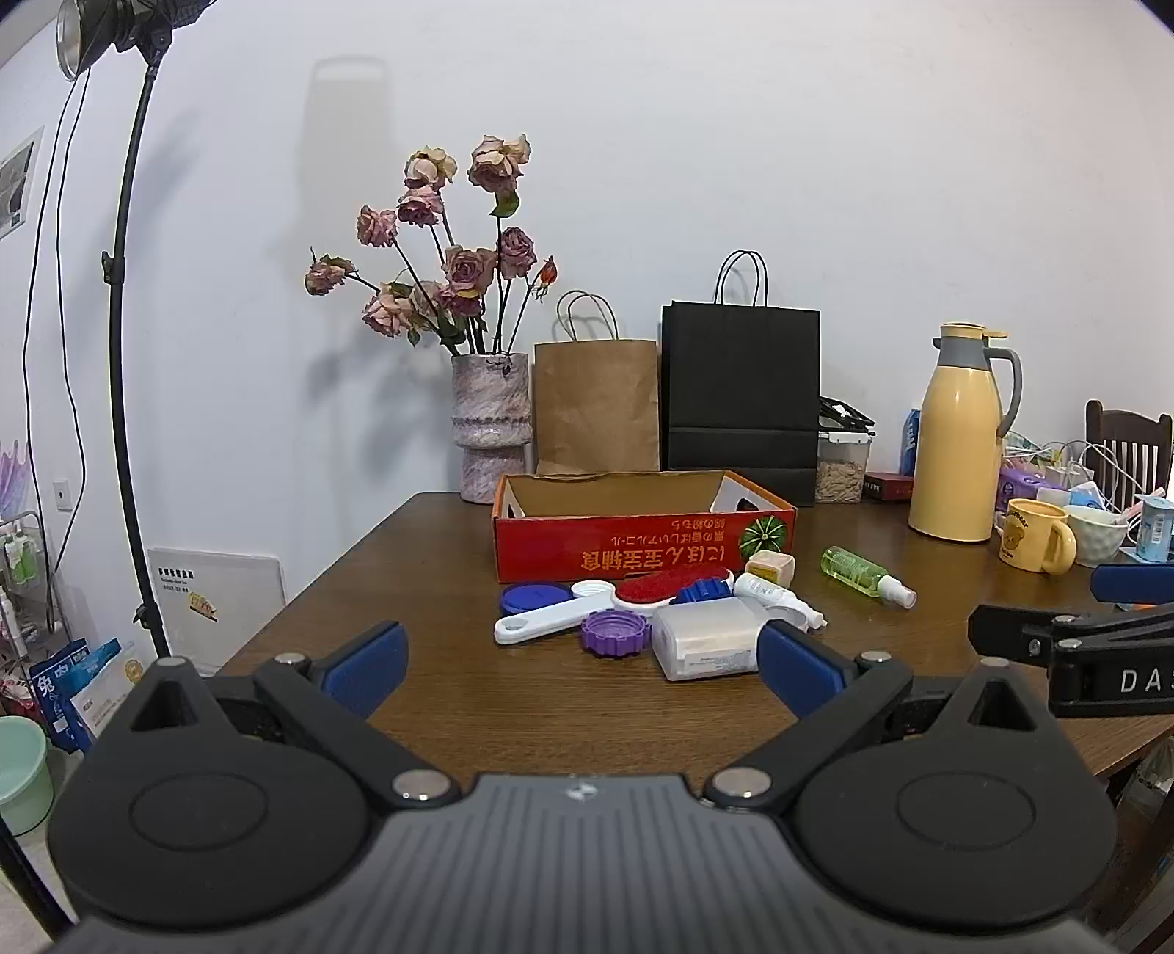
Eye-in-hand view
Let's figure out how wide the purple cap is. In cm, please.
5.4

What's the camera depth reading for the red cardboard box? In cm, please.
56.7

The beige cube and the purple cap: which is further from the camera?
beige cube

Which one is less deep in the scene, the red brush or the brown bag at pixel <596, 408>?
red brush

Tell me the distance from the viewpoint to the black bag at pixel <739, 397>. In cm, please.
84.0

I need the actual distance from the red cardboard box at pixel <639, 555> to the red brush at pixel <665, 588>, not the on-screen one. In cm, please.
9.1

I need to know which of the green spray bottle and the frosted plastic case is farther from the camera.
green spray bottle

